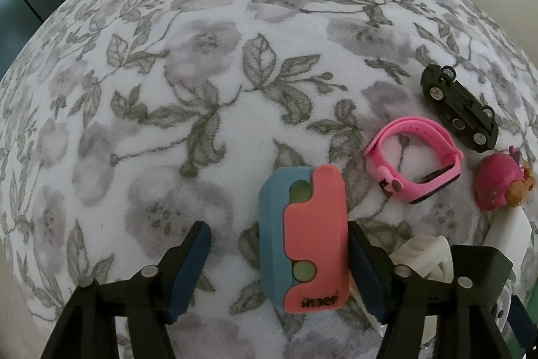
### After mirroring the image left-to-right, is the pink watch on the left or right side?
left

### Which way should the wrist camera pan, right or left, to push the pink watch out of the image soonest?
left

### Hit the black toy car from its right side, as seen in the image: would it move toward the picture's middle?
yes

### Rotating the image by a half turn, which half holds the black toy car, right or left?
left

